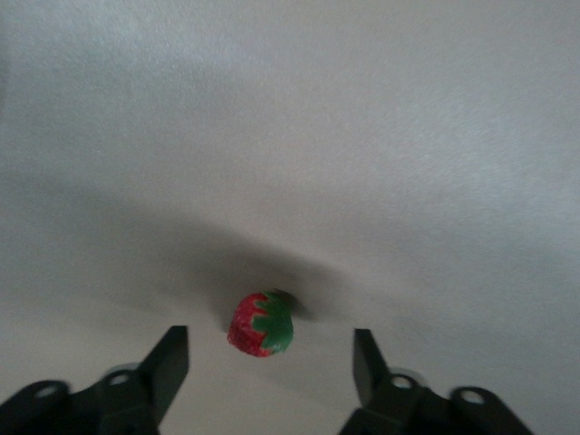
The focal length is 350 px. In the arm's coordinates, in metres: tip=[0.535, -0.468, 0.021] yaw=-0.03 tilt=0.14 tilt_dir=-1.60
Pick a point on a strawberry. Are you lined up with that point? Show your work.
Strawberry: pixel (262, 323)
Going straight down, the gripper lands at: (270, 353)
Offset right in the image ~ -0.004 m
Offset up in the image ~ 0.014 m
Image right, in the arm's axes = (cos(yaw), sin(yaw)) = (cos(-0.03), sin(-0.03)) = (1.000, -0.030)
Image up, in the arm's axes = (-sin(yaw), cos(yaw)) = (0.030, 1.000)
Move = offset right * image right + offset up * image up = -0.004 * (1.000, -0.030) + 0.014 * (0.030, 1.000) = (-0.004, 0.014) m
Goal = tip + move = (0.535, -0.468) + (-0.004, 0.014) = (0.531, -0.454) m
Distance to move = sqrt((-0.004)**2 + 0.014**2) = 0.015 m
Lined up (within 0.02 m)? 0.015 < 0.02, so yes
